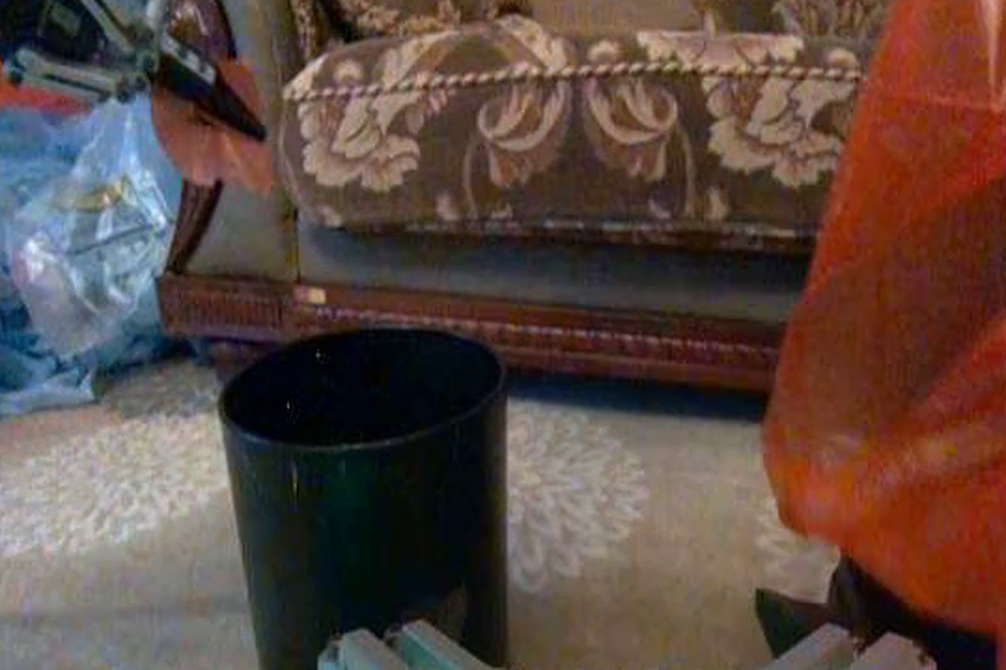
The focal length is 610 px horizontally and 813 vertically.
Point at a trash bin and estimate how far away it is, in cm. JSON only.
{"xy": [413, 454], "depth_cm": 41.1}
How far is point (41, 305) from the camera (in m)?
1.021
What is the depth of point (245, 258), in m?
1.048
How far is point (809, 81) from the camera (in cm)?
81.7
